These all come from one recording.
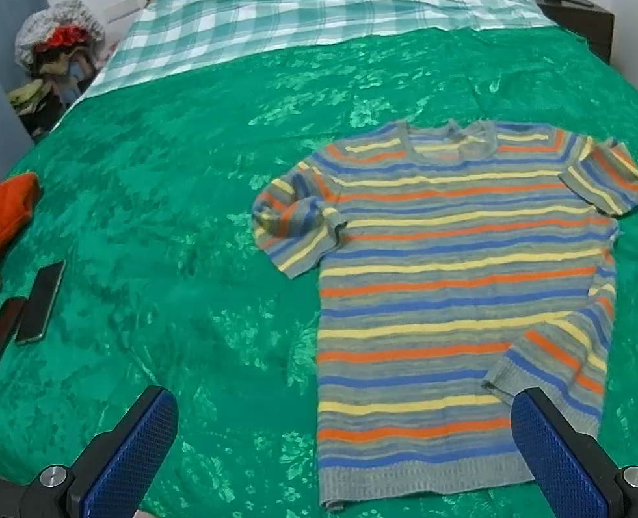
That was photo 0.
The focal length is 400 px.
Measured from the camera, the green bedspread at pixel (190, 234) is 0.499 metres away.
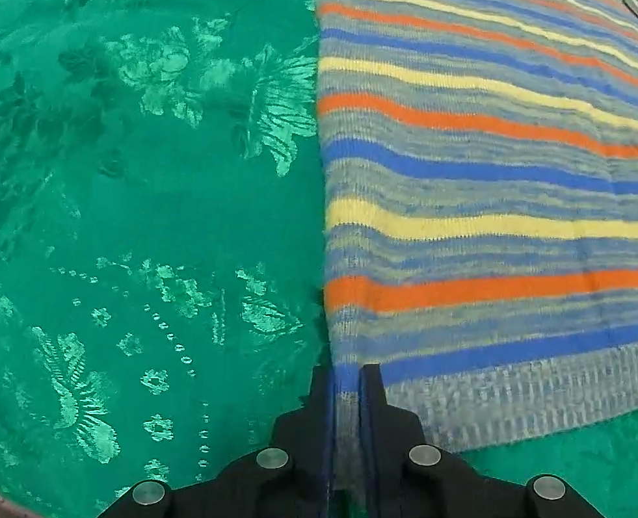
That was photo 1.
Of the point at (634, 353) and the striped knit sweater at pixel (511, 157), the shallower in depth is the point at (634, 353).
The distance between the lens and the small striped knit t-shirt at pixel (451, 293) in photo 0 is 0.364 metres.
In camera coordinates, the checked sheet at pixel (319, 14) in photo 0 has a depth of 1.138 metres.
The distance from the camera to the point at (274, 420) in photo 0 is 0.311 metres.
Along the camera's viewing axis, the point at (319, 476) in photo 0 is 0.267 metres out.
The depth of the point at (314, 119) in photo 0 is 0.651 metres.
